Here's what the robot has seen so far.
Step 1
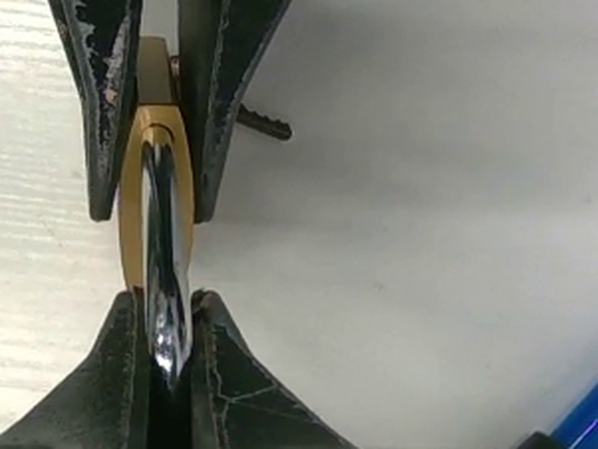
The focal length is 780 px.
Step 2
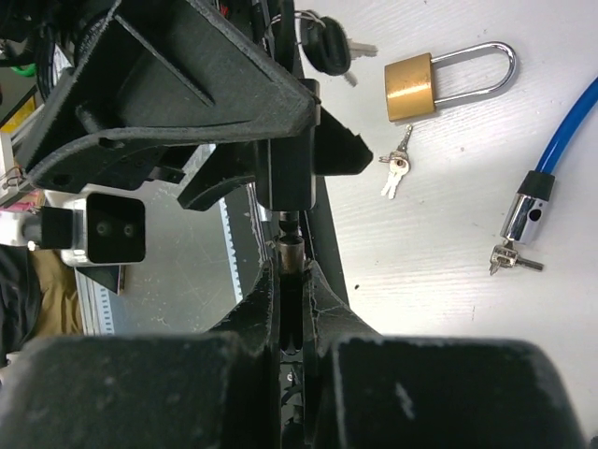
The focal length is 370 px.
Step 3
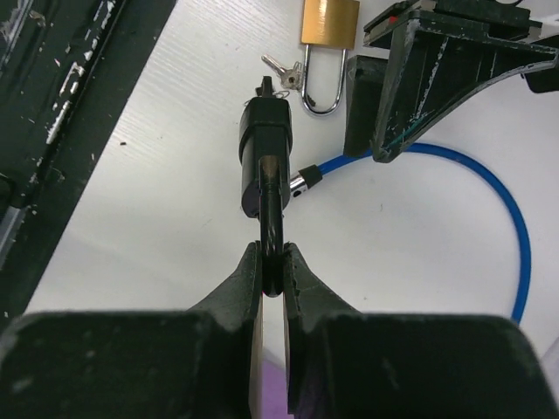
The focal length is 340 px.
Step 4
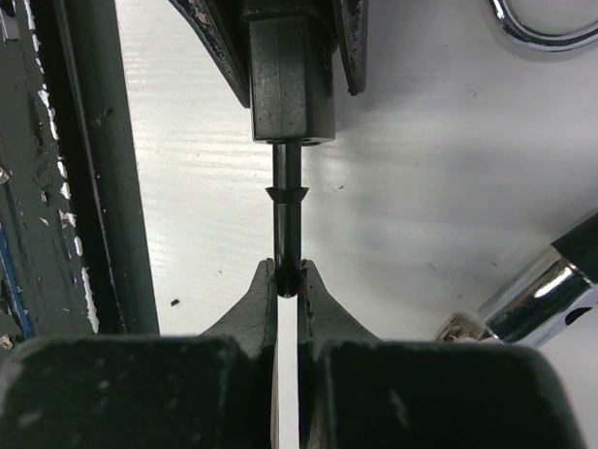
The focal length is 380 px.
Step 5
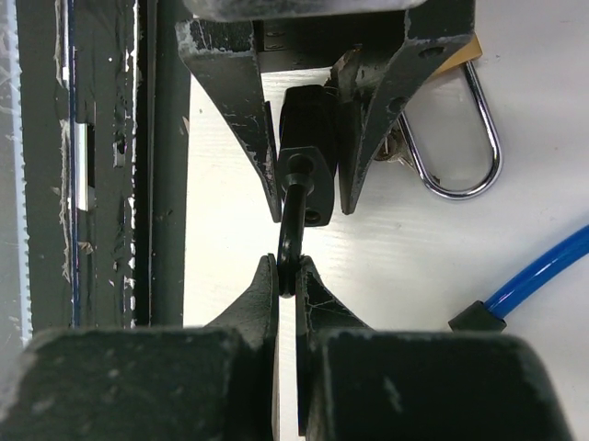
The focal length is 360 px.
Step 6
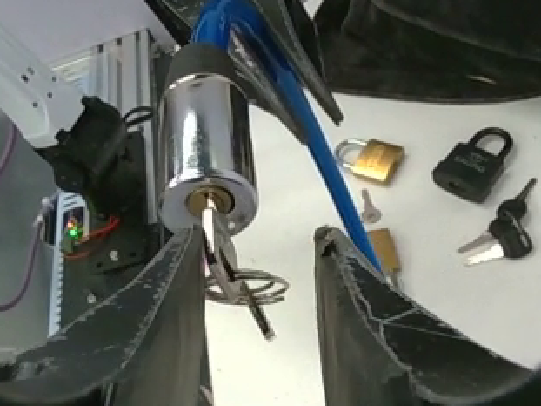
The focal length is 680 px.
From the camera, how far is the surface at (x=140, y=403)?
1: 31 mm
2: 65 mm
2
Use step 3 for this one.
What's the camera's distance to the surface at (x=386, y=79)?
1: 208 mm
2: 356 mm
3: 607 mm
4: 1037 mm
1
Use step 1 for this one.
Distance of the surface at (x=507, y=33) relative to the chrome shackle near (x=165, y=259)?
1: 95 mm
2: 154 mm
2
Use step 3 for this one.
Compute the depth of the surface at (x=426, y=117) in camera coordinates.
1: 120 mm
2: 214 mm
2
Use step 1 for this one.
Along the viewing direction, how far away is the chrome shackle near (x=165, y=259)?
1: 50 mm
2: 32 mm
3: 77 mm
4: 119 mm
4
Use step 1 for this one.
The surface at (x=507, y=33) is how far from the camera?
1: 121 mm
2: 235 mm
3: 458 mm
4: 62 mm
2
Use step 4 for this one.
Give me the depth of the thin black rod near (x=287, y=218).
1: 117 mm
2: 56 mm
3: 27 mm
1
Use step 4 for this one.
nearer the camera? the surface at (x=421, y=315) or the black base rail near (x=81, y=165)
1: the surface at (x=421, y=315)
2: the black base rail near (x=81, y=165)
1
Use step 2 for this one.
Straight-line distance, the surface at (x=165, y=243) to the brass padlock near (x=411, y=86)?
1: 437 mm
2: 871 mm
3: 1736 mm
1
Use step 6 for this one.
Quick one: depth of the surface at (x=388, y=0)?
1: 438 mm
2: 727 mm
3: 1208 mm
2
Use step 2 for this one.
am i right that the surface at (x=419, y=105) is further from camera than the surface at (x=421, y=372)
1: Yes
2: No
1
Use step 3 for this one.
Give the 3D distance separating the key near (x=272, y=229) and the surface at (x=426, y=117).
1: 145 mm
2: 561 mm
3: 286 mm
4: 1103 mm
1
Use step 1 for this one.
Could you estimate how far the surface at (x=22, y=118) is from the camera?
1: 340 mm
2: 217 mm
2
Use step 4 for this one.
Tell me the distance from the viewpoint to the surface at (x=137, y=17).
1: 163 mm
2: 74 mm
1
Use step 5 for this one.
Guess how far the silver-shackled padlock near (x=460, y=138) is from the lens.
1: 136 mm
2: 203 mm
2
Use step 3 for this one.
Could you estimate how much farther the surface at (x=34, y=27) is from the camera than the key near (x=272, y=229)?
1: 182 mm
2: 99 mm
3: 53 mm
1
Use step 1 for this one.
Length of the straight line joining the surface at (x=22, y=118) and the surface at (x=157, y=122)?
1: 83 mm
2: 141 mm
1
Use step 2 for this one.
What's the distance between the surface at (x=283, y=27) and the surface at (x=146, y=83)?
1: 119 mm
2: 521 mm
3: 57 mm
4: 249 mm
3
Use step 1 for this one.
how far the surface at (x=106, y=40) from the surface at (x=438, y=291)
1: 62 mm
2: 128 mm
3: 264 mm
2
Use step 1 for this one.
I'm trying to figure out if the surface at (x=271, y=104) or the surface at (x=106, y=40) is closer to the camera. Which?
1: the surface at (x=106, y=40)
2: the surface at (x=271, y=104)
1
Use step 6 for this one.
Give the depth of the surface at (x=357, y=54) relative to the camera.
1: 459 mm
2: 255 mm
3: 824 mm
3
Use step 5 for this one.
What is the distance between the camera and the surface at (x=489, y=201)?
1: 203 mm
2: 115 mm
1
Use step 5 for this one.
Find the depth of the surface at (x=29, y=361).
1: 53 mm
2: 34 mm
2
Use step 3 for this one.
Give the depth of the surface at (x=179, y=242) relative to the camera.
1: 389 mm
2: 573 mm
1
